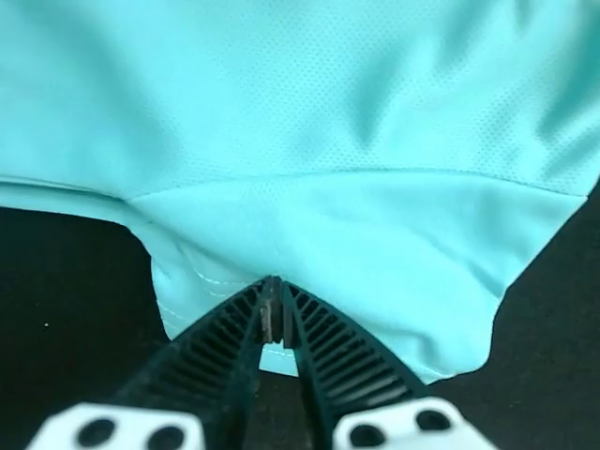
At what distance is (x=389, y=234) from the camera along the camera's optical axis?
0.139m

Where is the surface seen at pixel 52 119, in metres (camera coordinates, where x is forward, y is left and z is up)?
(0.129, 0.079, 0.032)

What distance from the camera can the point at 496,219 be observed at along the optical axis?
0.450 feet

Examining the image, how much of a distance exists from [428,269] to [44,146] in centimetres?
12.9

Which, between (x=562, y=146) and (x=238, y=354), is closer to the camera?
(x=238, y=354)

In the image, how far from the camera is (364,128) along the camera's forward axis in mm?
128

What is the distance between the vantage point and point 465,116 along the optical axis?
13.0 centimetres

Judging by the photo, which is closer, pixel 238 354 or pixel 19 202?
pixel 238 354

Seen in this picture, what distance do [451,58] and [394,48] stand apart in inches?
0.68

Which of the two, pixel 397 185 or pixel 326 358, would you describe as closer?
pixel 326 358

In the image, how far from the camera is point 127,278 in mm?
166

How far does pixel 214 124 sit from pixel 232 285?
2.12 inches

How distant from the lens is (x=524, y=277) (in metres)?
0.167

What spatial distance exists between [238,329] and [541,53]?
11.9cm

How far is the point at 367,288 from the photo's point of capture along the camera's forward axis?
14.2cm

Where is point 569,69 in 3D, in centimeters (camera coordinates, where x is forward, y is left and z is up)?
(12.9, -7.9, 4.7)

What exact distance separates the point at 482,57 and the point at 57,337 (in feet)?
0.621

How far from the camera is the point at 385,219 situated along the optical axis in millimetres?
137

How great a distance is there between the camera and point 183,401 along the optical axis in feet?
0.269

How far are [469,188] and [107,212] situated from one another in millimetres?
118

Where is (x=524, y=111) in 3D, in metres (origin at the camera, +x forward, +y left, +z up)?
(0.132, -0.067, 0.036)
